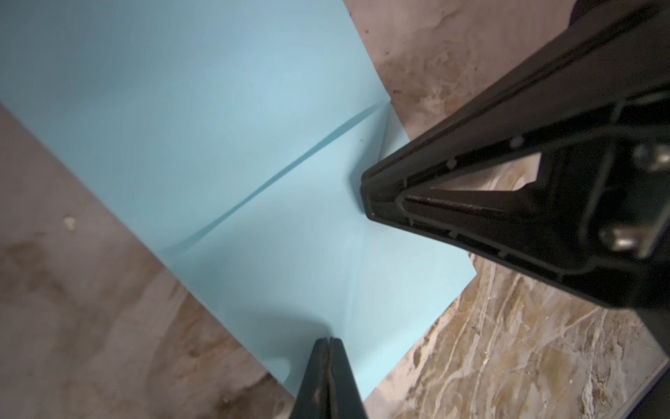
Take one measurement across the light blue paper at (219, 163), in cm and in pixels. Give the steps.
Physical size ≈ 10.0 cm
Edge pixels: (142, 241), (355, 29)
Apparent size = √((355 - 142)² + (241 - 29)²) = 301 px
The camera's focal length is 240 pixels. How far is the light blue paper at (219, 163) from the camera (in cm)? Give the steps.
Depth = focal length × physical size / apparent size = 240 × 10.0 / 301 = 8.0 cm
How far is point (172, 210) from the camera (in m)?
0.074
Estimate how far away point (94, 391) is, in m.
0.073
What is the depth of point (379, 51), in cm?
9.2
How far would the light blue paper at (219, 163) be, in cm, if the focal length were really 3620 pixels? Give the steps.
Depth = focal length × physical size / apparent size = 3620 × 10.0 / 301 = 120.3 cm
